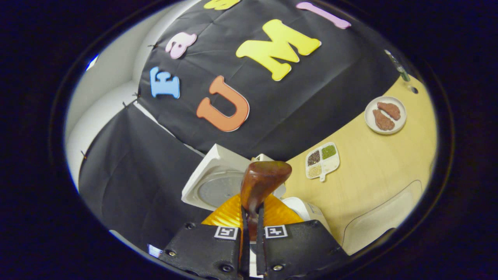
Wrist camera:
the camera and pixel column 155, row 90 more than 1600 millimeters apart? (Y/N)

N.

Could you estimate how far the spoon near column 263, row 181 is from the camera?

77 millimeters.

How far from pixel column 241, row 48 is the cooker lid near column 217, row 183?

688 millimeters.

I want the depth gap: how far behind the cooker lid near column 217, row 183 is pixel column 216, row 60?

285 millimeters.

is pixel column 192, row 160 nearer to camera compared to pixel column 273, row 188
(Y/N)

N.

